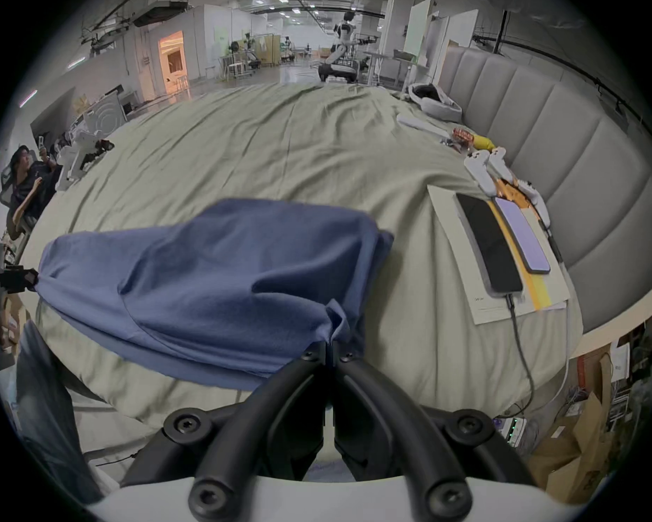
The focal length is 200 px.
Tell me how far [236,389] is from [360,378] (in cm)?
11.3

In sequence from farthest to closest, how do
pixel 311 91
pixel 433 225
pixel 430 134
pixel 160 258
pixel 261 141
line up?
pixel 311 91, pixel 430 134, pixel 261 141, pixel 433 225, pixel 160 258

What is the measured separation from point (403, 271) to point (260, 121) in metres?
0.42

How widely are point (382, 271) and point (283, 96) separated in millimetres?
633

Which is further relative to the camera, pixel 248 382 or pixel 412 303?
pixel 412 303

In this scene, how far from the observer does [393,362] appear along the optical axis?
0.14 meters

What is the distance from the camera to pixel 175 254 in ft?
0.55

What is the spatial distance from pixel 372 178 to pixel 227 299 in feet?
0.78

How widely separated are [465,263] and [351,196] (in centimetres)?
16.1

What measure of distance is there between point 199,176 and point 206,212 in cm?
9.9

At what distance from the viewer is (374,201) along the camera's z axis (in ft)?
0.77

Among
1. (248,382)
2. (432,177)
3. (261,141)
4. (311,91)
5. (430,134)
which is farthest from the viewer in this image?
(311,91)

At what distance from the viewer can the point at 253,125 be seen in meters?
0.34

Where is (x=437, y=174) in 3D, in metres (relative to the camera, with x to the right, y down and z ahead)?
(0.185, -0.145, 0.281)

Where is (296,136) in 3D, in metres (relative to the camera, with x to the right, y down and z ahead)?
(-0.055, -0.225, 0.316)

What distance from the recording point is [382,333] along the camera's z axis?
156 millimetres

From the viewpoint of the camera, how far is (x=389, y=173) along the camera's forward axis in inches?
10.68

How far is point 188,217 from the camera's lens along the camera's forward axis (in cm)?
20.6

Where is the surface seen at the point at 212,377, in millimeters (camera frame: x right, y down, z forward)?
(-91, 93, 126)

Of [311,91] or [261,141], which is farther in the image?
[311,91]

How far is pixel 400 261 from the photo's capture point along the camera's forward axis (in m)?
0.19

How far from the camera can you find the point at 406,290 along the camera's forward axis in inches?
6.97

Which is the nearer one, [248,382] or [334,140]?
[248,382]
